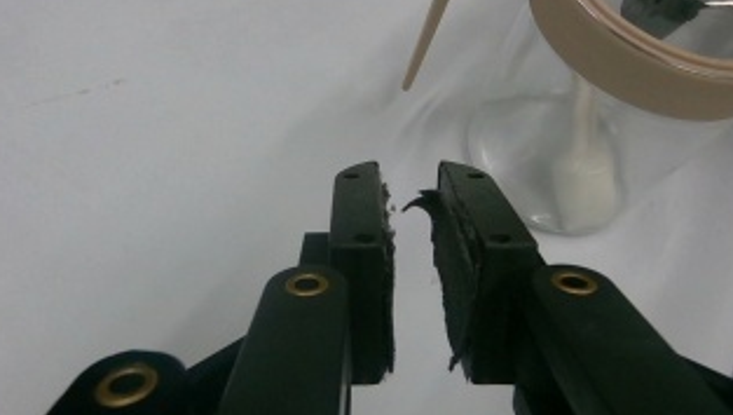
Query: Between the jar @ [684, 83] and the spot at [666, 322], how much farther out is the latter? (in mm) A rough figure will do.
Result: about 67 mm
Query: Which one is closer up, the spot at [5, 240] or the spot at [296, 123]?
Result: the spot at [5, 240]
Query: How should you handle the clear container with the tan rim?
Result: Gently, keeping it upright
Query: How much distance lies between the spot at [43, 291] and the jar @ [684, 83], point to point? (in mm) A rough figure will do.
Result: about 205 mm
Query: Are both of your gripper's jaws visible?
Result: Yes, both are visible
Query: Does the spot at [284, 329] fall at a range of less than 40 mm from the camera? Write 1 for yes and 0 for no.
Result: 0
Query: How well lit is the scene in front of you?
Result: The scene is rather dim, with soft, muted light.
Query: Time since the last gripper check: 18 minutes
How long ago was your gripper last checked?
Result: Your gripper was last checked 18 minutes ago.
